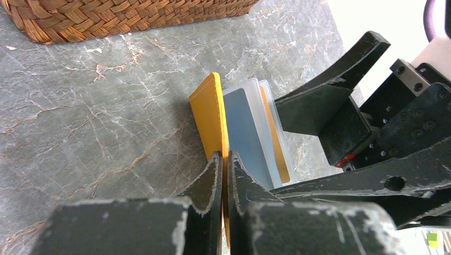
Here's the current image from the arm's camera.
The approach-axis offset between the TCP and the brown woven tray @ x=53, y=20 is 4.9 cm.
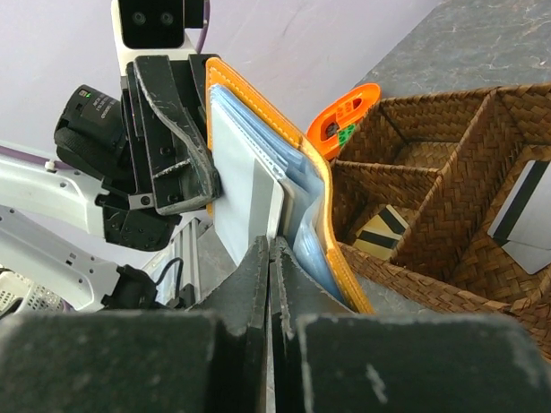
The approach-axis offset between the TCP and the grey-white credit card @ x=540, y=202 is 12.4 cm.
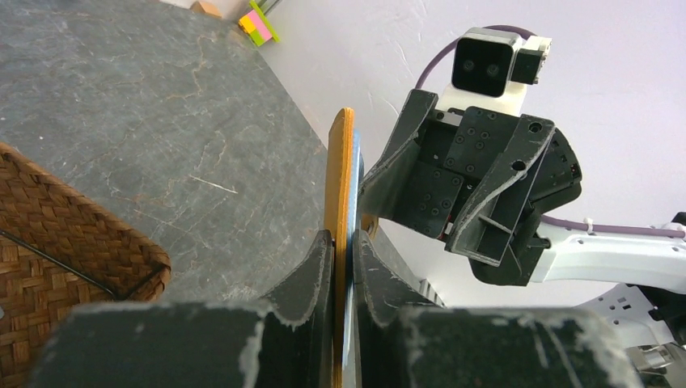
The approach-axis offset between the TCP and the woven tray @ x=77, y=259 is 4.5 cm.
